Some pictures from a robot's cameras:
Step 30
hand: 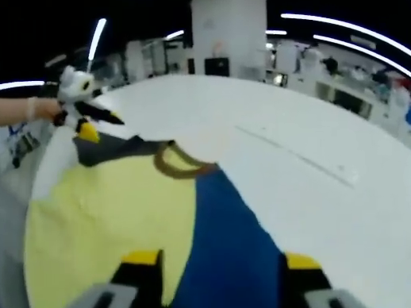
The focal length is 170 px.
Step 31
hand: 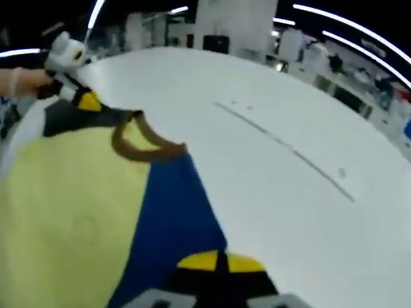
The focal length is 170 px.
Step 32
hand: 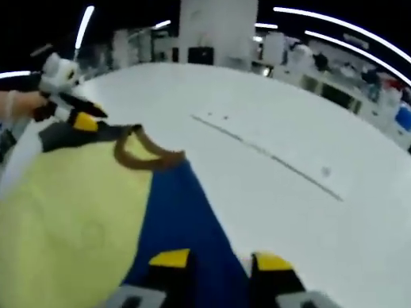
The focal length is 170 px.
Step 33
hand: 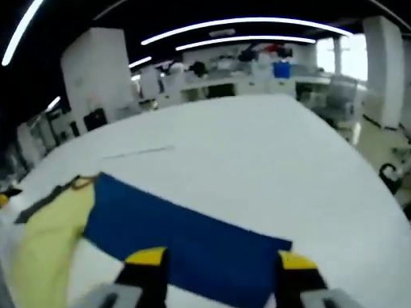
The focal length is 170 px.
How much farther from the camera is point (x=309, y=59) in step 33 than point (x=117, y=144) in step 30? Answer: 4.630 metres
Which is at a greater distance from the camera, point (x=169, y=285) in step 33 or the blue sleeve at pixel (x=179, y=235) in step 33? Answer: The blue sleeve at pixel (x=179, y=235) in step 33
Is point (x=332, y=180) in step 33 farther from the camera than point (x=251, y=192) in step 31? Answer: Yes
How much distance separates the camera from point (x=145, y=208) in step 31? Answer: Approx. 0.138 metres
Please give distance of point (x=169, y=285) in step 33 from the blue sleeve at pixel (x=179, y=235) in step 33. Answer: Approx. 0.068 metres
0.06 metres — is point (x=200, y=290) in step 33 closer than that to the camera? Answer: No
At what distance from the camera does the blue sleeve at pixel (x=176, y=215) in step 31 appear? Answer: Approx. 0.133 metres
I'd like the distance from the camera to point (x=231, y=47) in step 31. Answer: Approx. 2.168 metres
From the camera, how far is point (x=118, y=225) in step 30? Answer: Approx. 0.185 metres
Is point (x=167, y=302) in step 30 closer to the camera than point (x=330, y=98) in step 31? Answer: Yes
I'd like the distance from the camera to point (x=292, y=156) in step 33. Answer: Approx. 0.296 metres
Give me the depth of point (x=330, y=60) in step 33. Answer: Approx. 3.878 metres
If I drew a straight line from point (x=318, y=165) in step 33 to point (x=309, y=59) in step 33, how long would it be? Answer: Approx. 7.363 metres
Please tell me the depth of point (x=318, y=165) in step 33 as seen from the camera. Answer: Approx. 0.256 metres
